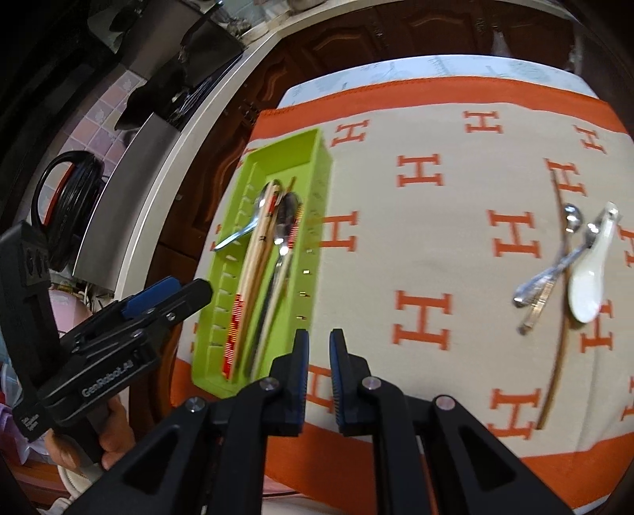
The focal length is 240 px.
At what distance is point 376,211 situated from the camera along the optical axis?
22.9cm

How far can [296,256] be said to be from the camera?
200 millimetres

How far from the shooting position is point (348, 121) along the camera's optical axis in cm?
29.1

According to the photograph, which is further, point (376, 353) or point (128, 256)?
point (128, 256)

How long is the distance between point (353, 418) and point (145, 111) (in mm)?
839

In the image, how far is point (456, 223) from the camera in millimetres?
186

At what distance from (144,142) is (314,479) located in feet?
1.909

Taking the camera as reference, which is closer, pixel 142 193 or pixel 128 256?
pixel 128 256

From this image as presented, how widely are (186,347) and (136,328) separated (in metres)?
0.232

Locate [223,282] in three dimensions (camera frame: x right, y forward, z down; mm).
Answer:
(-108, 263, 11)

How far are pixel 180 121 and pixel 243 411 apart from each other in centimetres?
64.2

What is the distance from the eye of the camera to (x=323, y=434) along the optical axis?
18.1cm

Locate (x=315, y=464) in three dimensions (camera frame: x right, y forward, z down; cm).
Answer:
(-0.2, 17.2, 17.6)

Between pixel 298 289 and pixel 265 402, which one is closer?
pixel 265 402

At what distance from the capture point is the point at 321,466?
169mm

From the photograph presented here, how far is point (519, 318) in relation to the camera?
5.40 inches

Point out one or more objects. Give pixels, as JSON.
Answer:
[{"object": "thin brown chopstick", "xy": [564, 331]}, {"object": "white ceramic soup spoon", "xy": [591, 273]}]

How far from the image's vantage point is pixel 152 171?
1.193 feet
